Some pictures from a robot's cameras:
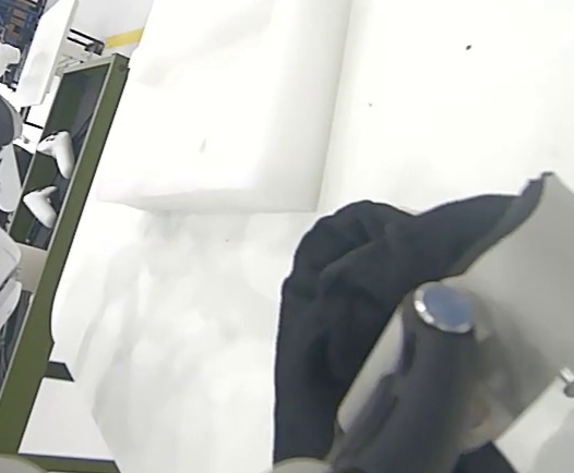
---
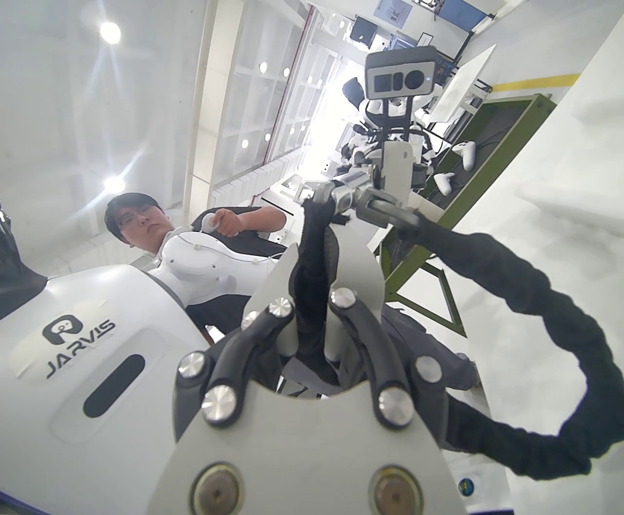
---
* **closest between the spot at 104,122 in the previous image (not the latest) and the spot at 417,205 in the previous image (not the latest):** The spot at 417,205 in the previous image (not the latest).
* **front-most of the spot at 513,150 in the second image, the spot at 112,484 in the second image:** The spot at 112,484 in the second image.
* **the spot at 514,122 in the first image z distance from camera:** 24.8cm.
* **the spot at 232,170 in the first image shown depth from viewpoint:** 31.8cm.
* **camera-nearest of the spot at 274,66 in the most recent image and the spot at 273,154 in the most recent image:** The spot at 274,66 in the most recent image.
